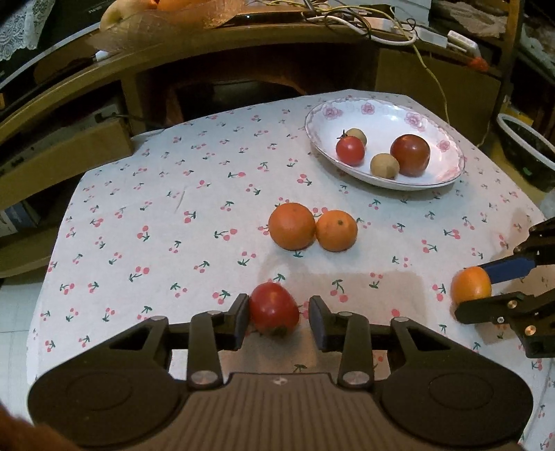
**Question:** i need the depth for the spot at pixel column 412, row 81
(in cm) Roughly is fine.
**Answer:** Roughly 37 cm from the viewpoint.

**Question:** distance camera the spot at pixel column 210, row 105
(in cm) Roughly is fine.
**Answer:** Roughly 40 cm.

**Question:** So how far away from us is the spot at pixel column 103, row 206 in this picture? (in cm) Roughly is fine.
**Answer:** The spot at pixel column 103, row 206 sits about 23 cm away.

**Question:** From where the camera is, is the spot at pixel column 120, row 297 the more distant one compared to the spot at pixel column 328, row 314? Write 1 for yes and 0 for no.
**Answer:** 1

